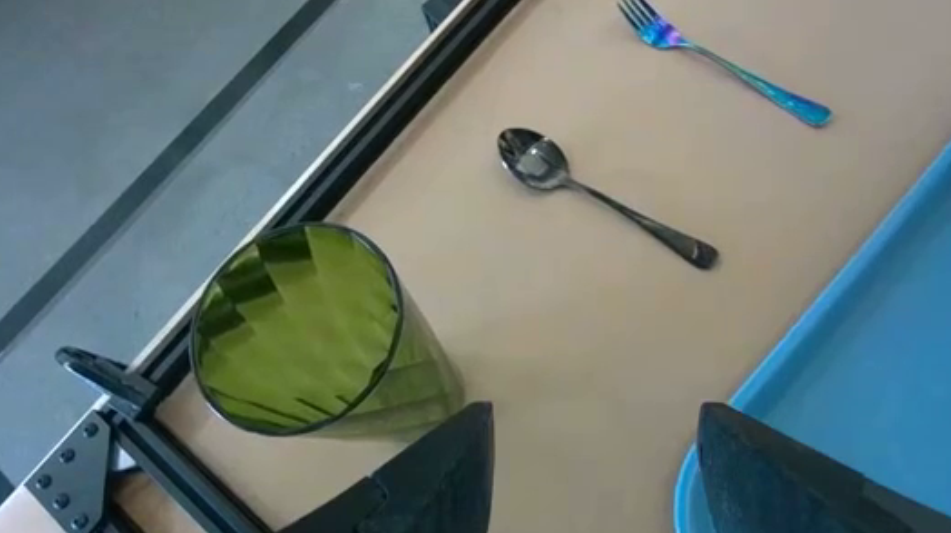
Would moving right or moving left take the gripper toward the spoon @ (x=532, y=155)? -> Left
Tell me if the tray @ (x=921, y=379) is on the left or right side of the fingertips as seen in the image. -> Right
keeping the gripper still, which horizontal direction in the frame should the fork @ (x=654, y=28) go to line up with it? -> Left
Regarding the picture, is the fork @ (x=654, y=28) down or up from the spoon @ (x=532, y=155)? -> Up
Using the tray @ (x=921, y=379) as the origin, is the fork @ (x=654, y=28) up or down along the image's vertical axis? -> Up
